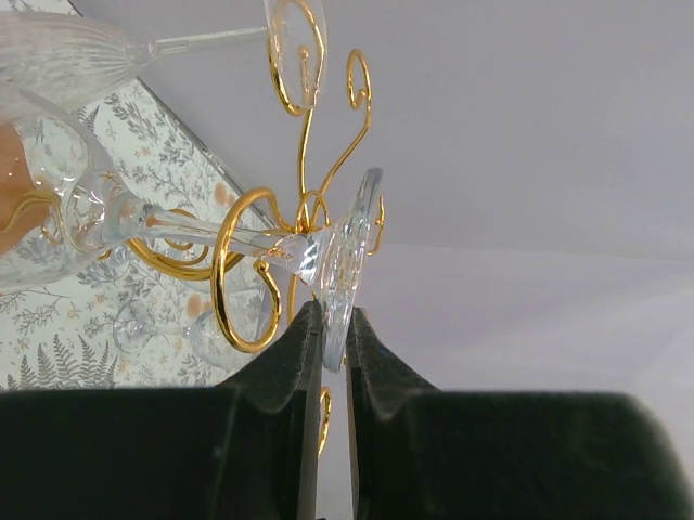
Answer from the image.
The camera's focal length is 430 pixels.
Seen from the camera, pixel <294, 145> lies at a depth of 27 inches.
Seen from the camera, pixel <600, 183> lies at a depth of 25 inches.
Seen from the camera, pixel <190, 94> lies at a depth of 23 inches.
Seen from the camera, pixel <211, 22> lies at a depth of 18 inches.
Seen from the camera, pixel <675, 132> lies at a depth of 21 inches.
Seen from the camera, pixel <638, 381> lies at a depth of 29 inches.
